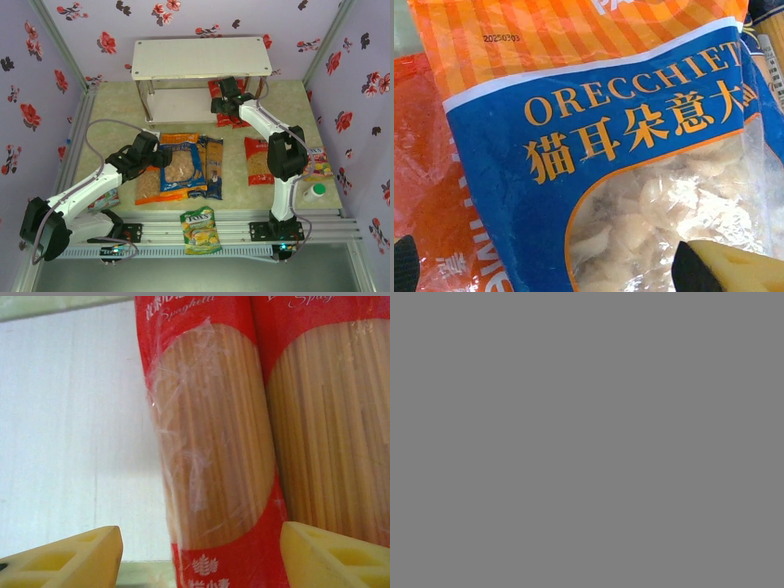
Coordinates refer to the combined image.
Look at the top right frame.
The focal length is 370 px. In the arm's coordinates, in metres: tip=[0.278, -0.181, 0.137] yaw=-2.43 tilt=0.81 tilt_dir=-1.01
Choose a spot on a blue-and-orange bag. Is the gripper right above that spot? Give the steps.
Blue-and-orange bag: pixel (636, 139)
Where the gripper would land: (530, 233)
Gap right in the image ≈ 0.037 m
Gap up in the image ≈ 0.033 m
Image right, in the arm's axes = (cos(yaw), sin(yaw)) = (cos(-2.43), sin(-2.43)) = (-0.757, -0.653)
Image up, in the arm's axes = (-sin(yaw), cos(yaw)) = (0.653, -0.757)
Move = gap right × image right + gap up × image up = 0.037 × (-0.757, -0.653) + 0.033 × (0.653, -0.757) = (-0.006, -0.049) m
Goal = tip + move = (0.278, -0.181) + (-0.006, -0.049) = (0.272, -0.230) m
Distance to move = √((-0.006)² + (-0.049)²) = 0.049 m
Lined up (within 0.02 m)? 0.049 ≥ 0.02, so no
